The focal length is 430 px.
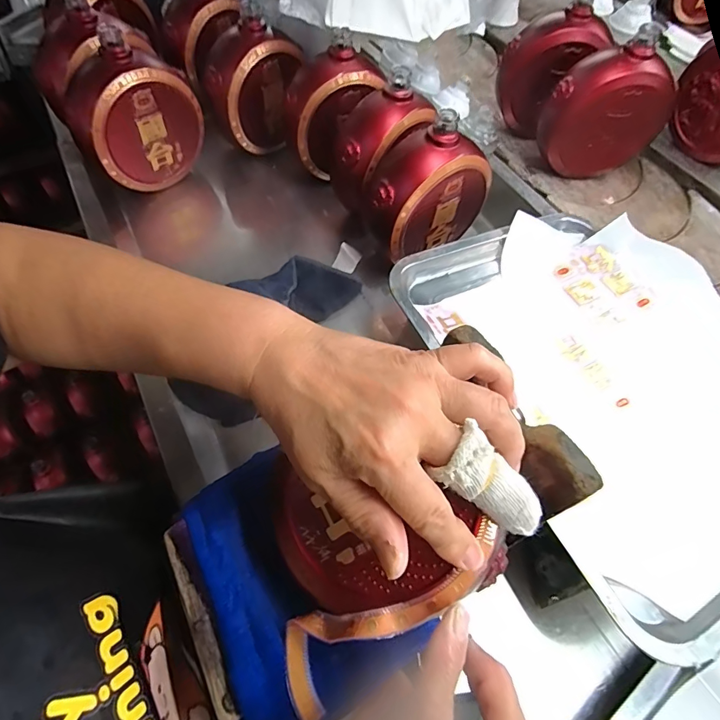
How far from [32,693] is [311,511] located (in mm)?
137

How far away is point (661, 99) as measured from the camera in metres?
0.463

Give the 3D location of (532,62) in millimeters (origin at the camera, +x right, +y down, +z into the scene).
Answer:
(212, -364, 521)

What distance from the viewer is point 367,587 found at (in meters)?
0.222

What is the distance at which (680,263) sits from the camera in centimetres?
41.3

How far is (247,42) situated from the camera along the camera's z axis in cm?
47.9

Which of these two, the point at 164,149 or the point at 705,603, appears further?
the point at 164,149

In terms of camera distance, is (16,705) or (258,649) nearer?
(16,705)

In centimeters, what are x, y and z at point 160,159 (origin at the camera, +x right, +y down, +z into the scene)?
(-23.4, -23.5, 49.9)

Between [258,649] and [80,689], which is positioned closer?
[80,689]

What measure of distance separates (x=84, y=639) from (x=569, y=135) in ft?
2.050

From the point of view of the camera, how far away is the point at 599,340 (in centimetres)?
39.4

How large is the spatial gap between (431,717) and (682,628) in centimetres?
19.0

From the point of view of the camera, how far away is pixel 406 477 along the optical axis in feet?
0.603

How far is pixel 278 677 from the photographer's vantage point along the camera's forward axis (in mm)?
238

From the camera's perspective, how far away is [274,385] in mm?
208

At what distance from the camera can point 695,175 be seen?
1.858 feet

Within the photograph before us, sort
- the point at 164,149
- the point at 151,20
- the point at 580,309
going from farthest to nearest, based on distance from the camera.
the point at 151,20
the point at 164,149
the point at 580,309

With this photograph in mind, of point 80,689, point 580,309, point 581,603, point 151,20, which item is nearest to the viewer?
point 80,689

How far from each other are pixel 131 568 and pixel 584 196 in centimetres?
62.0

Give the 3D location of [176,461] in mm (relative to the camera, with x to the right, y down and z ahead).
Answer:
(-187, 103, 432)

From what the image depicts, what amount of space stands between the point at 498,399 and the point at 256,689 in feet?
0.688

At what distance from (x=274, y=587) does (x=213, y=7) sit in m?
0.651
